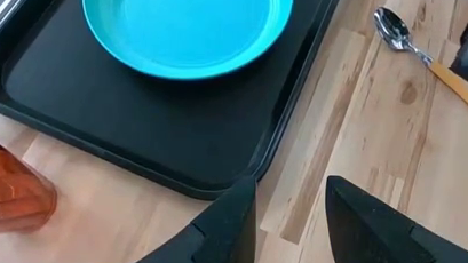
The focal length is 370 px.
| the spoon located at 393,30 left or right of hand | Right. |
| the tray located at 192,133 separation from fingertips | 327 mm. |
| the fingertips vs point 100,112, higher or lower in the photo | Lower. |
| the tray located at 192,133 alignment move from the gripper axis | 91 mm to the left; 92 mm down. |
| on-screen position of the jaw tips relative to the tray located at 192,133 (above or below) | Below. |
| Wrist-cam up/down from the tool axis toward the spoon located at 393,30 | Up. |
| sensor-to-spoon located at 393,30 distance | 484 mm. |
